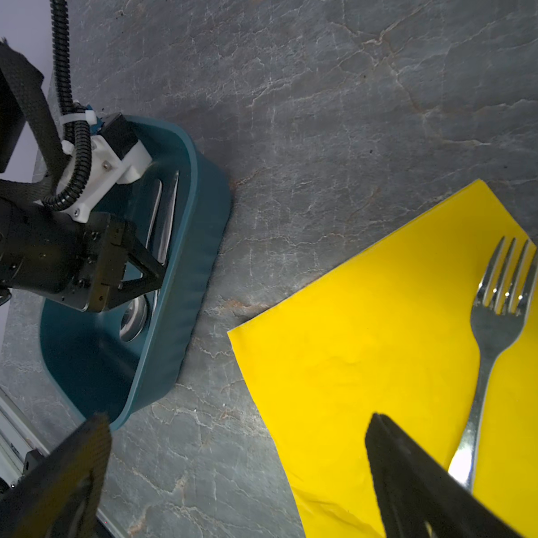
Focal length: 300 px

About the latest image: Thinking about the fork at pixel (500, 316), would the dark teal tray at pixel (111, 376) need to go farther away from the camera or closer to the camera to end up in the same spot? closer
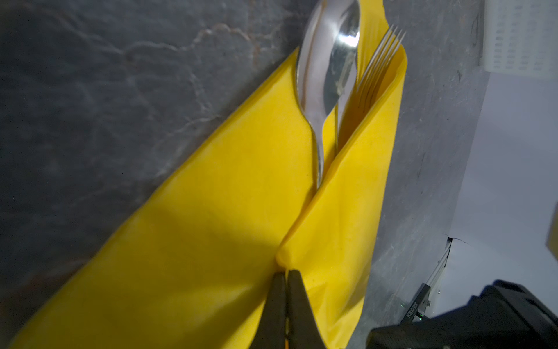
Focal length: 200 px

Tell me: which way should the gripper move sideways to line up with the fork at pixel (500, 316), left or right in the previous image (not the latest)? right
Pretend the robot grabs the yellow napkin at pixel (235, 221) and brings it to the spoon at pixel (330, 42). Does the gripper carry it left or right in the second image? right
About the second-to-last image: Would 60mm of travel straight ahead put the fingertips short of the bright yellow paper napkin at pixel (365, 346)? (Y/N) Y
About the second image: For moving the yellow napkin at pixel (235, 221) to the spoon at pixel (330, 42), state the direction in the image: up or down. up
